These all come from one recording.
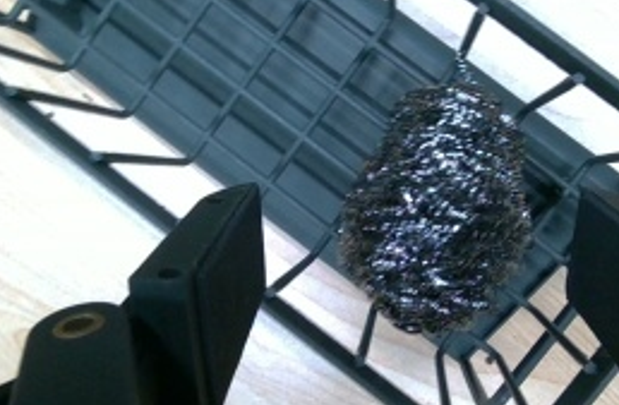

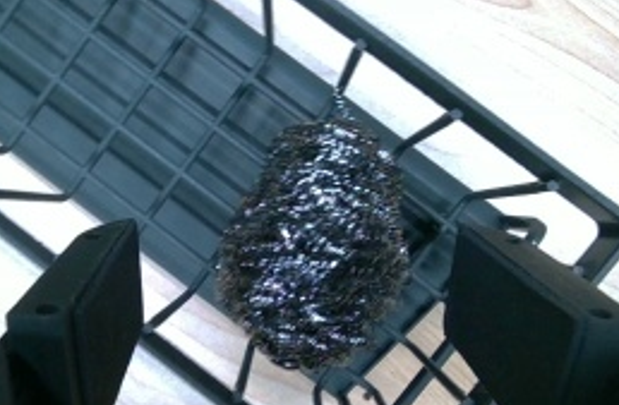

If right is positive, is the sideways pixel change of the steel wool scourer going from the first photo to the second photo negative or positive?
Negative.

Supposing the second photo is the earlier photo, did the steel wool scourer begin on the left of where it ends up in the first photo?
Yes.

